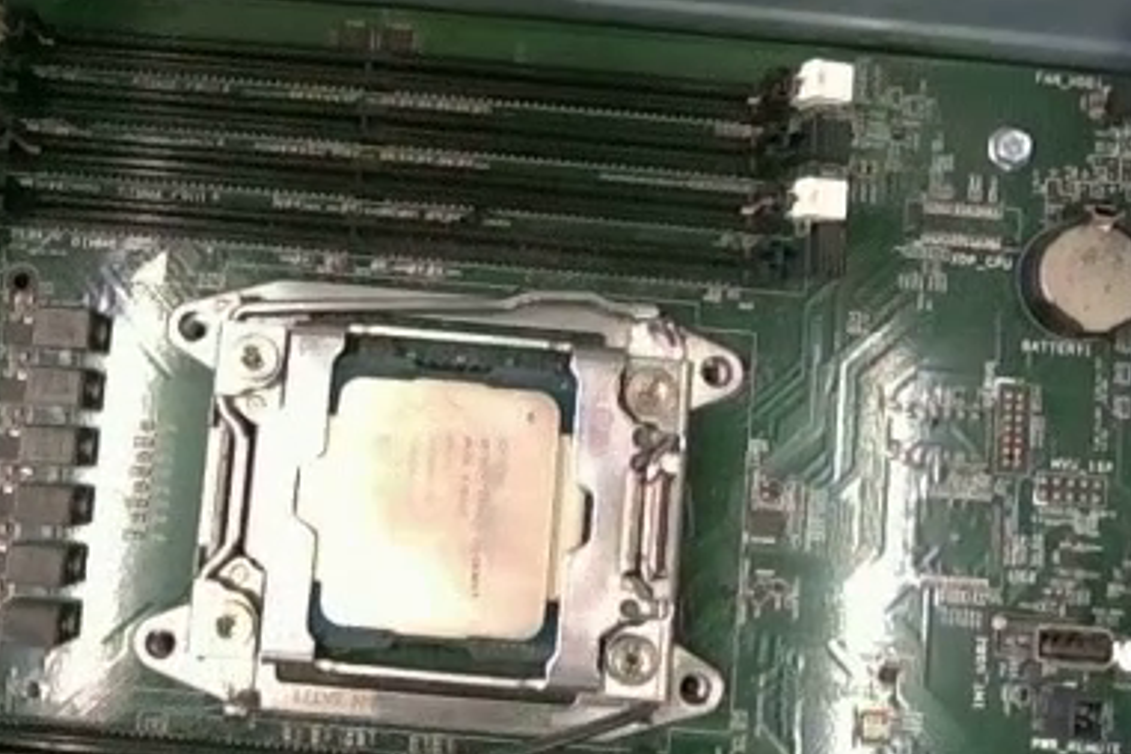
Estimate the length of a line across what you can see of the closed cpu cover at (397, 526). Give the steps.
Physical size ≈ 7.5 cm
Opposite edges: (385, 724), (413, 291)
Size in the image = √((413 - 385)² + (724 - 291)²) = 434 px
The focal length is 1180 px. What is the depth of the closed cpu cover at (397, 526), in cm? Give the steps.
Depth = focal length · physical size / size in the image = 1180 · 7.5 / 434 = 20.4 cm
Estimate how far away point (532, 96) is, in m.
0.213
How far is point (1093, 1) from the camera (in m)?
0.197
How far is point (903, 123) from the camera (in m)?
0.217
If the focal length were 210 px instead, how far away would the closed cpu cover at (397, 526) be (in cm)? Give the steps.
Depth = focal length · physical size / size in the image = 210 · 7.5 / 434 = 3.6 cm
